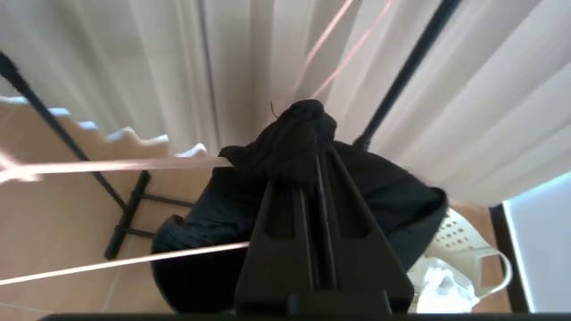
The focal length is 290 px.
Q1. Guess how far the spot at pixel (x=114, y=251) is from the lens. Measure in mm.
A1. 1146 millimeters

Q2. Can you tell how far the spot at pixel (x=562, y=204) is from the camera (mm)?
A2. 1117 millimeters

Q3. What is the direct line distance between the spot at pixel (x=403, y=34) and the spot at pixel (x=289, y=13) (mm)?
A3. 310 millimeters

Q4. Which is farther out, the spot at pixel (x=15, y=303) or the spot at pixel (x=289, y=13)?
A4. The spot at pixel (x=15, y=303)

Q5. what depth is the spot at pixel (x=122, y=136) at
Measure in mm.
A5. 1419 millimeters

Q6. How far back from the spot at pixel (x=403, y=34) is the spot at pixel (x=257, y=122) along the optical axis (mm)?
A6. 418 millimeters

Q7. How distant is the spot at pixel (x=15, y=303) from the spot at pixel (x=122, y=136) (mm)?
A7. 769 millimeters

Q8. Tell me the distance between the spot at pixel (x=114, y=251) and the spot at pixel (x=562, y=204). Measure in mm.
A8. 1799 millimeters

